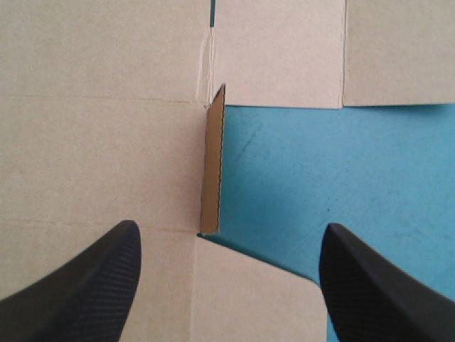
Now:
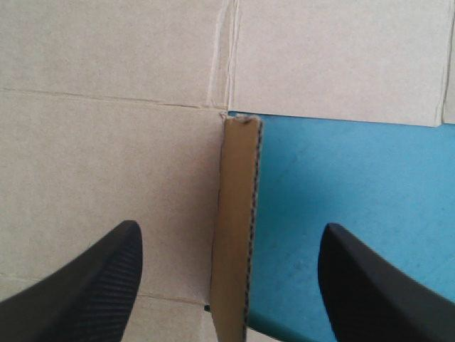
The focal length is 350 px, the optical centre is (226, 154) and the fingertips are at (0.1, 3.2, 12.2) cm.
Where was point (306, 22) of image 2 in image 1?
[256, 47]
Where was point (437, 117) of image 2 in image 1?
[339, 102]
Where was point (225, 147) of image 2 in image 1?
[207, 127]
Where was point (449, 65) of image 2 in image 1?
[344, 70]
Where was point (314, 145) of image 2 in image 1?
[266, 124]
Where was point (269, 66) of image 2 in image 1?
[235, 75]
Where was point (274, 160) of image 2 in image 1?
[241, 135]
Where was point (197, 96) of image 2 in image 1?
[188, 95]
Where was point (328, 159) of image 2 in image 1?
[275, 133]
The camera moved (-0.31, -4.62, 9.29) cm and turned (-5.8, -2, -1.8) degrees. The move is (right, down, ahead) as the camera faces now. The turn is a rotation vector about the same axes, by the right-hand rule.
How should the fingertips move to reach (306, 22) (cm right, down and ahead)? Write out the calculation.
Same point in image 1: (256, 47)
Lens distortion: small
Corrected for the turn = (256, 47) rotated by (5.8, 2, 1.8) degrees = (274, 8)
Shift in x = 274 - 306 = -32 px
Pixels from centre = 274 - 226 = 48 px
Depth = (focal length * move right - pixels from centre * move ahead) / shift = (350 * (-0.31) - 48 * 9.29) / (-32) = (-108.5 - 445.92) / (-32) = -554.42 / (-32) = 17.3 cm
Right of the camera = (x - centre x) * depth / focal length = (306 - 226) * 17.3 / 350 = 4.0 cm
Down from the camera = (y - centre y) * depth / focal length = (22 - 154) * 17.3 / 350 = -6.5 cm
Offset = (right, down, depth) - fingertips = (4.0, -6.5, 17.3) - (0.1, 3.2, 12.2) = (3.9, -9.7, 5.1) cm
Would closing now pinch that exact spot? no
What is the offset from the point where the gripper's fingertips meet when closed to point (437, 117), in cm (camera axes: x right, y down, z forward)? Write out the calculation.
Same point in image 1: (339, 102)
Lens distortion: small
Corrected for the turn = (339, 102) rotated by (5.8, 2, 1.8) degrees = (357, 68)
Shift in x = 357 - 437 = -80 px
Pixels from centre = 357 - 226 = 131 px
Depth = (focal length * move right - pixels from centre * move ahead) / shift = (350 * (-0.31) - 131 * 9.29) / (-80) = (-108.5 - 1216.99) / (-80) = -1325.49 / (-80) = 16.6 cm
Right of the camera = (x - centre x) * depth / focal length = (437 - 226) * 16.6 / 350 = 10.0 cm
Down from the camera = (y - centre y) * depth / focal length = (117 - 154) * 16.6 / 350 = -1.8 cm
Offset = (right, down, depth) - fingertips = (10.0, -1.8, 16.6) - (0.1, 3.2, 12.2) = (9.9, -5.0, 4.4) cm
Would closing now pinch that exact spot? no
